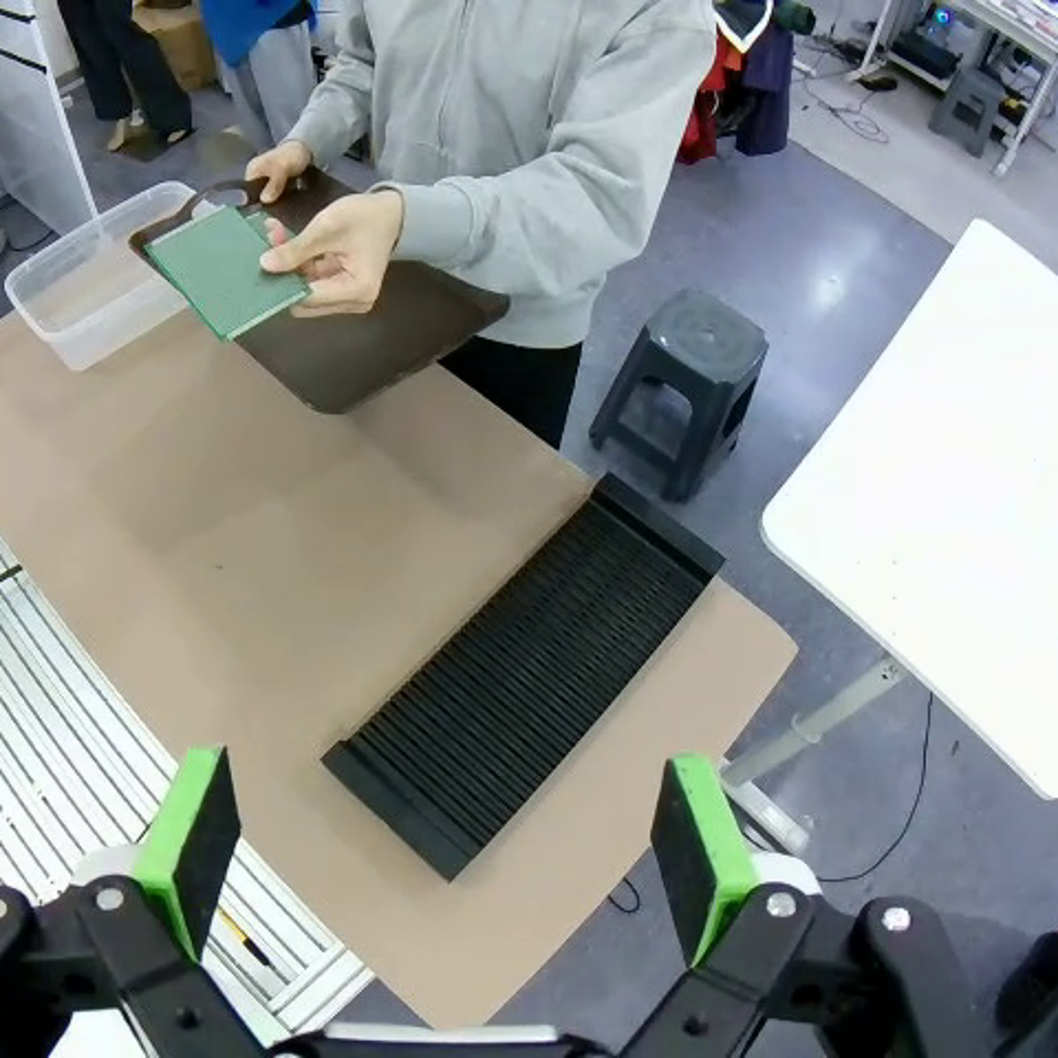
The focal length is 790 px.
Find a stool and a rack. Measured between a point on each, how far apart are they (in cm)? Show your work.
Stool: pixel (682, 375), depth ≈ 174.3 cm
Rack: pixel (523, 673), depth ≈ 83.8 cm
Difference in the image plane ≈ 72.3 cm
Depth difference = 174.3 − 83.8 = 90.5 cm
Straight-line distance = √(difference in the image plane² + depth difference²) = √(72.3² + 90.5²) = 115.8 cm
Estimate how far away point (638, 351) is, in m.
1.813
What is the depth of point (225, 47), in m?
2.113
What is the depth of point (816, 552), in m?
0.946
